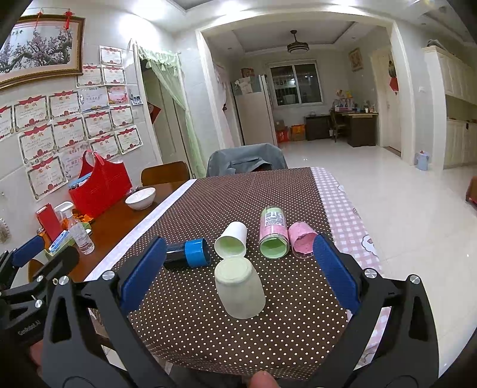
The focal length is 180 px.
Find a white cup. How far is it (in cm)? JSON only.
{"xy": [232, 243], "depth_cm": 41.7}
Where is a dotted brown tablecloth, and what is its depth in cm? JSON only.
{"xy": [208, 328], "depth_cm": 25.0}
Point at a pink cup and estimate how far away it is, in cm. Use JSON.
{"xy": [301, 240], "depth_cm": 35.5}
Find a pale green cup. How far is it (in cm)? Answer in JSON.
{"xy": [240, 290], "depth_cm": 24.0}
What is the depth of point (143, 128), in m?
1.559
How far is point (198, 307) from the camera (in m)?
0.295
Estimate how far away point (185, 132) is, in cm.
253.8
